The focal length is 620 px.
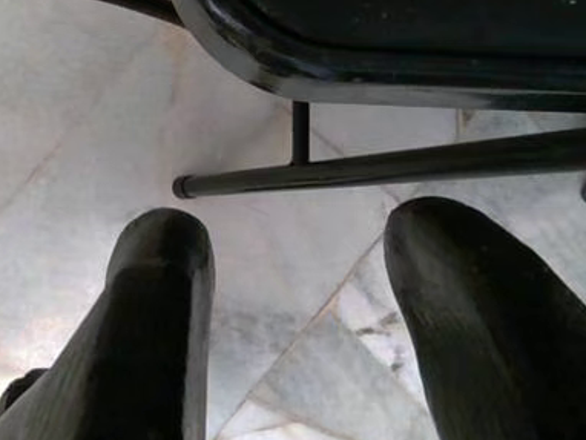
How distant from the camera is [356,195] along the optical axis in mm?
683

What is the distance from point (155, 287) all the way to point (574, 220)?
734mm

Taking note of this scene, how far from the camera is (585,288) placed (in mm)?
733

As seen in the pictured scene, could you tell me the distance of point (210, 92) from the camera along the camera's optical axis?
0.63 meters

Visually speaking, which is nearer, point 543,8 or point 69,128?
point 543,8

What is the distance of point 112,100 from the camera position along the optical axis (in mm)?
610

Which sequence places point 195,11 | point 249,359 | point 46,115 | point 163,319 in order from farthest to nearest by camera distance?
point 249,359 > point 46,115 > point 195,11 > point 163,319

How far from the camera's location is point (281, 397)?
670 mm

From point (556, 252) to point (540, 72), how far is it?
0.52m

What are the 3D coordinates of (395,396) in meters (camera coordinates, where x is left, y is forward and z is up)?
(-0.107, 0.689, -0.189)

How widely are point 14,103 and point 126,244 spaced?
578 millimetres

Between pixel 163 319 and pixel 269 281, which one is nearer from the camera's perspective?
pixel 163 319

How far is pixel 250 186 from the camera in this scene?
540mm

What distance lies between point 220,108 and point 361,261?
22.3 centimetres

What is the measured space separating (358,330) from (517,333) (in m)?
0.62

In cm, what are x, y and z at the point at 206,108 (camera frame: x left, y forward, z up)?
(9.1, 63.5, 11.6)

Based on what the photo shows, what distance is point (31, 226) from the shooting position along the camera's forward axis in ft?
2.00

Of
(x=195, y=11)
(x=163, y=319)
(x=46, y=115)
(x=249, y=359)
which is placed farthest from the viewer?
(x=249, y=359)

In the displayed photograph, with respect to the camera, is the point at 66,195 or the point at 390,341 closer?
the point at 66,195

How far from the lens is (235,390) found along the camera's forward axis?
663mm

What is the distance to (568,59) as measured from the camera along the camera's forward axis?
256 mm

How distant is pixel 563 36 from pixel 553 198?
1.665 ft

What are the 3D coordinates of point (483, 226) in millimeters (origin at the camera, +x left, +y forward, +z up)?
(-26, 90, -1)
